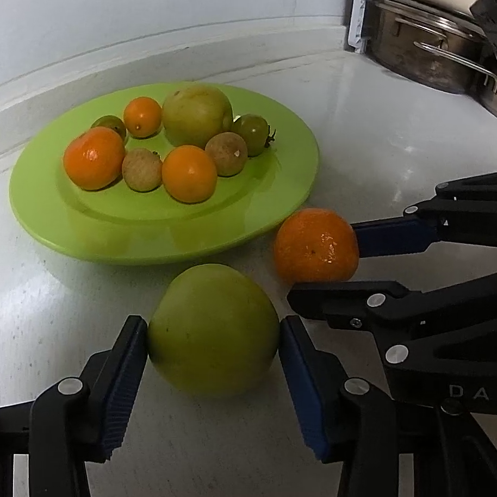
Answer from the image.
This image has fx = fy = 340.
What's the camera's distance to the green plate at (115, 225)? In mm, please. Close to 182 millimeters.
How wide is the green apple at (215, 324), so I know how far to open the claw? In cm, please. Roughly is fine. 4 centimeters or so.
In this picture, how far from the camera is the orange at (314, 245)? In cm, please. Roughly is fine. 14 centimeters from the camera.
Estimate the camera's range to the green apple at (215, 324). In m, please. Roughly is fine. It's 0.10 meters away.
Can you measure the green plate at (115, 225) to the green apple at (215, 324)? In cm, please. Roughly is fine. Estimated: 10 centimeters.
